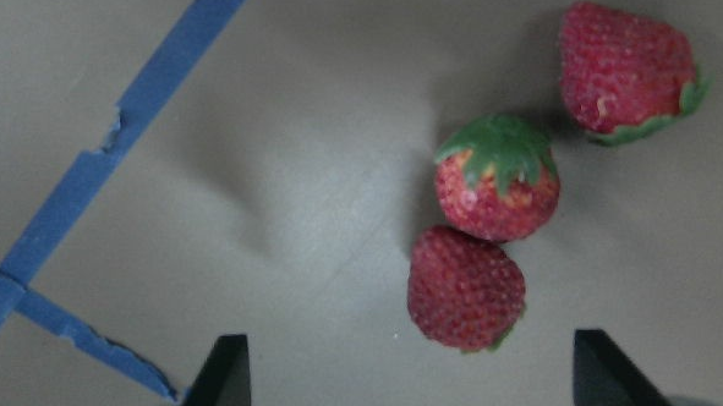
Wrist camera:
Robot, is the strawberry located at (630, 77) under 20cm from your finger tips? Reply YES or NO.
YES
